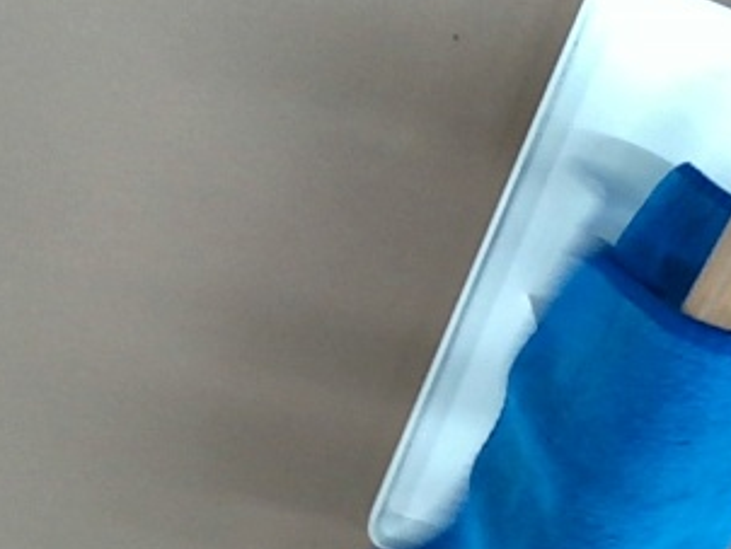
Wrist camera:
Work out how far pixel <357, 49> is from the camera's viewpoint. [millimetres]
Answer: 331 mm
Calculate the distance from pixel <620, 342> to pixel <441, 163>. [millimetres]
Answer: 131 mm
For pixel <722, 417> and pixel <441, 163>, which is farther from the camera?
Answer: pixel <441, 163>
